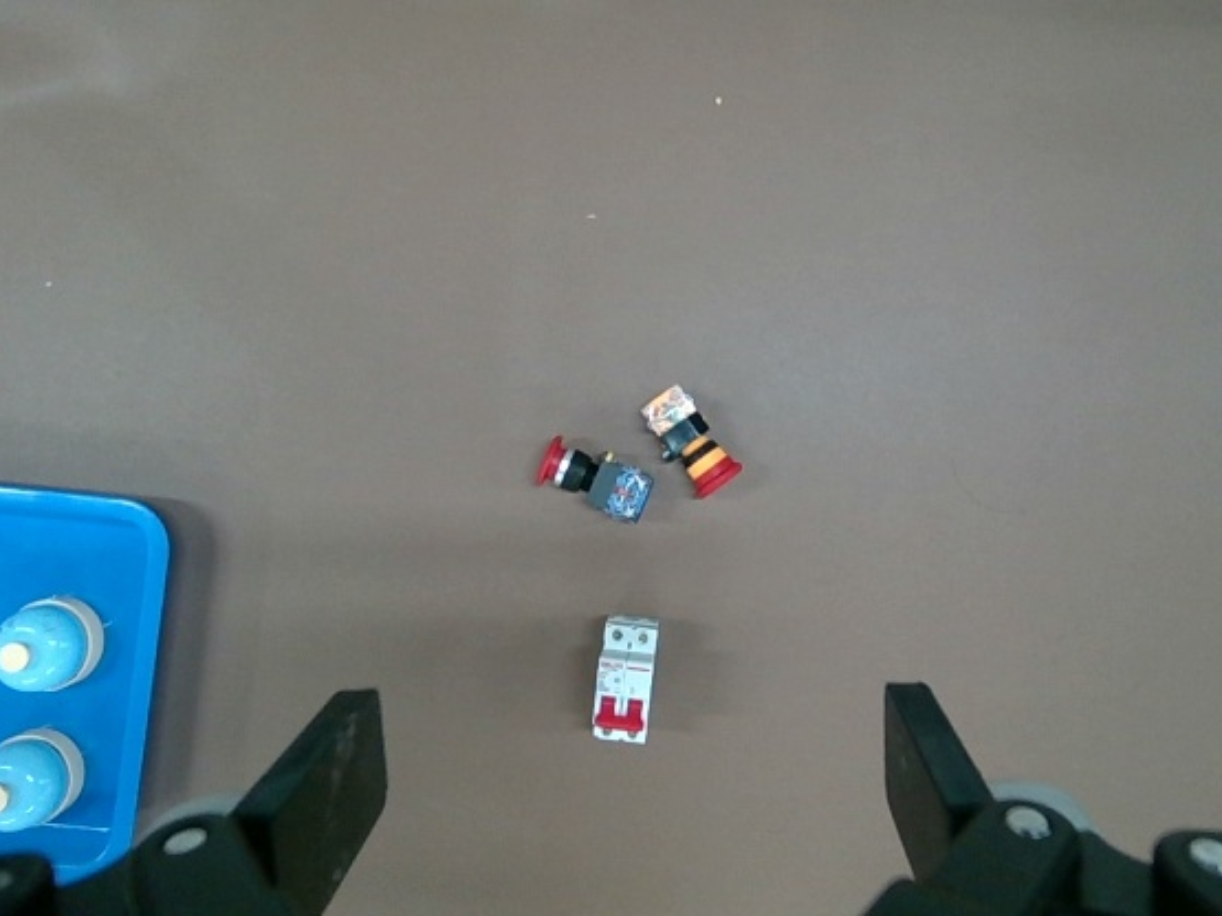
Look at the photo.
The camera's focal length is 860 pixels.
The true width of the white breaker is 0.034 m.
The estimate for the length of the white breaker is 0.079 m.
